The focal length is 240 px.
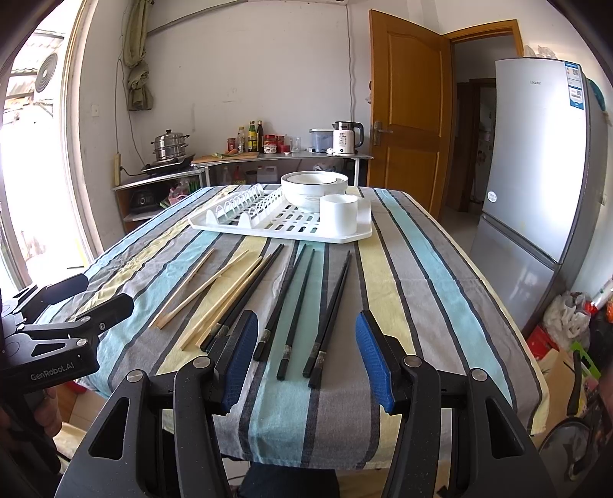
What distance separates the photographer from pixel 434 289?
0.296 meters

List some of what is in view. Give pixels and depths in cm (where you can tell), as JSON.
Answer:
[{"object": "white dish rack", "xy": [276, 230], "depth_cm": 44.9}, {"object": "white utensil cup", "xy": [338, 215], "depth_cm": 39.2}, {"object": "silver fridge", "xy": [544, 153]}]

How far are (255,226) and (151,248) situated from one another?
222 millimetres

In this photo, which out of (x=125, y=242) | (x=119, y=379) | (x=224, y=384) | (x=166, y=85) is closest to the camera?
(x=224, y=384)

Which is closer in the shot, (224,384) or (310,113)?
(224,384)

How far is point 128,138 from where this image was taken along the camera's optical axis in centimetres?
129.0

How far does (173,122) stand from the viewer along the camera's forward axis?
148.7cm

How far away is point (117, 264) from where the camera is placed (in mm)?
346

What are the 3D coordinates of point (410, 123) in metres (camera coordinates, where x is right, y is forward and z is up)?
(0.803, 1.446, 1.016)

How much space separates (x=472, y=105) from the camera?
209.9cm

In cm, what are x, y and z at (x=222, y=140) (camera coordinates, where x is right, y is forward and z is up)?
(-65.8, 165.0, 93.6)

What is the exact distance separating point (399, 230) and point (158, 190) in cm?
166.3

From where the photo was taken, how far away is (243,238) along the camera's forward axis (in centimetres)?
43.0

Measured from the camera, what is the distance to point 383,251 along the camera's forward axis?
0.388 metres

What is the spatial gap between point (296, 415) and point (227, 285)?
19.7 cm

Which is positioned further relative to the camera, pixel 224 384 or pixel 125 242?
pixel 125 242

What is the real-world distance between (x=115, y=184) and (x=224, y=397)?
6.019 feet

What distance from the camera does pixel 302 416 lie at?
157mm
